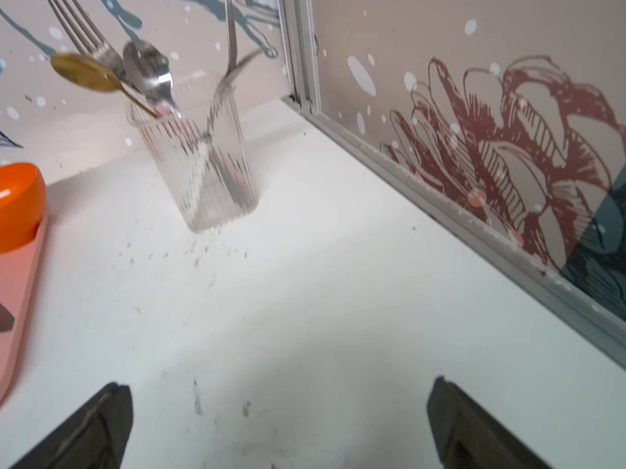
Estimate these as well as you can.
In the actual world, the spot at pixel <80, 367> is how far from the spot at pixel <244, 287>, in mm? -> 128 mm
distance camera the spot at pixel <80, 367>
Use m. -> 0.211 m
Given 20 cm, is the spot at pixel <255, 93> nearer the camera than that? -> No
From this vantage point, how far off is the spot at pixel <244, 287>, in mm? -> 249 mm
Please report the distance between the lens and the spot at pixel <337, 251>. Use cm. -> 26.6 cm
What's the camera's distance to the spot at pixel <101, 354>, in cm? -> 21.7 cm
